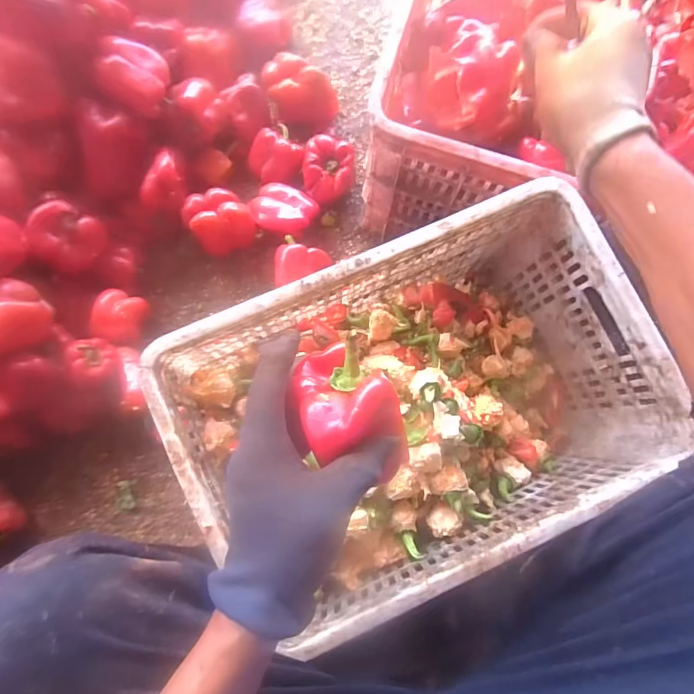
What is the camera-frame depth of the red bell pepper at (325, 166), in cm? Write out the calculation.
Edge pixels: (325, 134), (325, 207)
Physical size across the view: about 12.4 cm
Apparent size = 207 - 134 = 73 px
Focal length: about 440 px
Distance = focal length * physical size / apparent size = 440 * 12.4 / 73 = 74.7 cm
